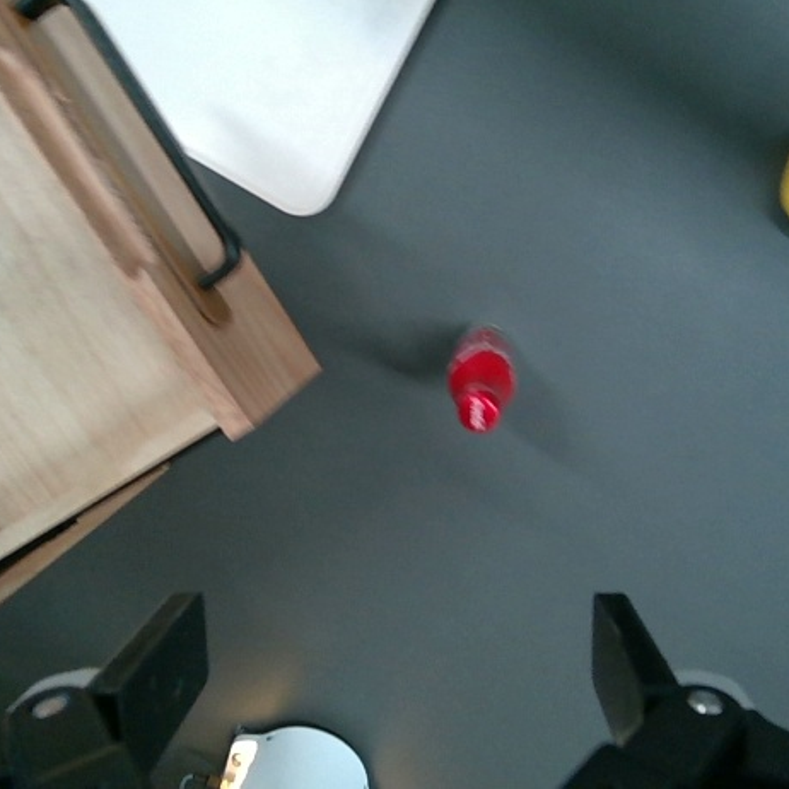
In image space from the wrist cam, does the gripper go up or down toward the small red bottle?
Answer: up
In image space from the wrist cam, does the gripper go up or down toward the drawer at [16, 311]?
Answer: up
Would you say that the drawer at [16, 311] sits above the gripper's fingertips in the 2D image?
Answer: yes
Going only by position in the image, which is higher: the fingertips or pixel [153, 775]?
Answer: the fingertips
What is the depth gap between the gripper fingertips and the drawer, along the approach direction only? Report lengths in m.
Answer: 0.28 metres
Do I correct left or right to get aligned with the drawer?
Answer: left
